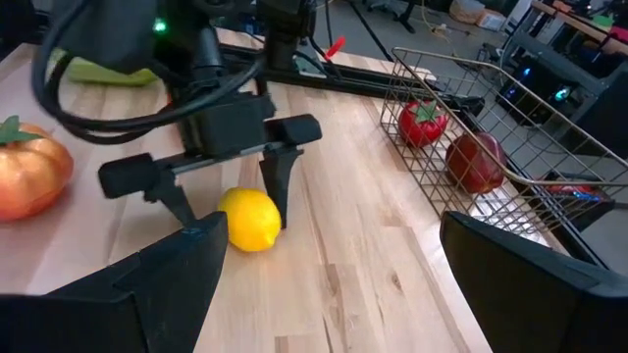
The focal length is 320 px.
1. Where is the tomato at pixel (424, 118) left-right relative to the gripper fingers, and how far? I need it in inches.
Looks like 5.9 in to the right.
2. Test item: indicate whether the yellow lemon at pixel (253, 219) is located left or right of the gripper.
Confirmed: left.
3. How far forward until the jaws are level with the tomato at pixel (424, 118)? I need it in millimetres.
About 371 mm.
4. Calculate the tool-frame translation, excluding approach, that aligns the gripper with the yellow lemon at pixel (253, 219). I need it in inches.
It's 2.5 in to the left and 3.1 in down in the gripper's frame.
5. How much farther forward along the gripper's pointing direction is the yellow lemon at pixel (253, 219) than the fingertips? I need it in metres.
It's 0.152 m.
